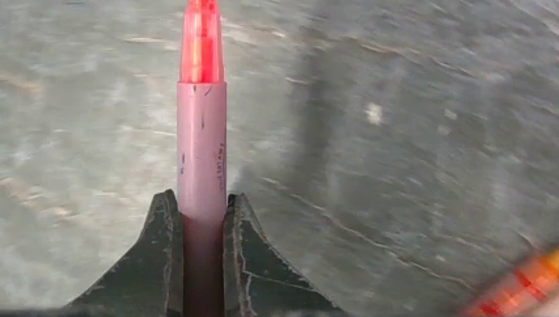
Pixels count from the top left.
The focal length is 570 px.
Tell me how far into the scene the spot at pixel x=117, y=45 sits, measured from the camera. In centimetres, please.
17.9 cm.
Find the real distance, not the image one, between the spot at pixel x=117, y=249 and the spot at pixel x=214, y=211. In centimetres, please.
8.0 cm.
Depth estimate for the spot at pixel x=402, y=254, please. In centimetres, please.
16.8 cm.
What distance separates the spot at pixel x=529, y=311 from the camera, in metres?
0.157 m.
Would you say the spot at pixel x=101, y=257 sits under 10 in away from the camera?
Yes.
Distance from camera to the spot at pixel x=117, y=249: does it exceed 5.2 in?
Yes.
